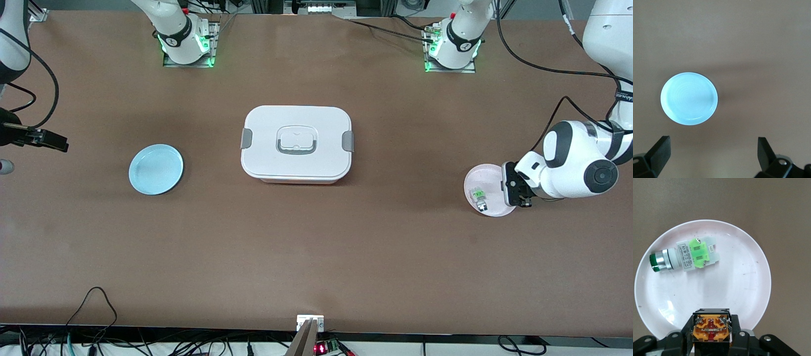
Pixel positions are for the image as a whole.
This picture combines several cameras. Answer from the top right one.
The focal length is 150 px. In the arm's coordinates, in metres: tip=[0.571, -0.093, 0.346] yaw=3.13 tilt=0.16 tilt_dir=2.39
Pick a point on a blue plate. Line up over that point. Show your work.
Blue plate: at (688, 98)
Where the gripper would land: (708, 81)
Error right in the image ≈ -0.070 m
Error up in the image ≈ -0.056 m
Image right, in the arm's axes = (cos(yaw), sin(yaw)) = (cos(3.13), sin(3.13)) = (-1.000, 0.012)
Image up, in the arm's axes = (-sin(yaw), cos(yaw)) = (-0.012, -1.000)
Move = error right × image right + error up × image up = -0.070 × (-1.000, 0.012) + (-0.056) × (-0.012, -1.000) = (0.071, 0.055) m
Goal = tip + move = (0.571, -0.093) + (0.071, 0.055) = (0.642, -0.038) m
Distance to move = √(0.071² + 0.055²) = 0.090 m
Already lined up (within 0.02 m)? 0.090 ≥ 0.02, so no
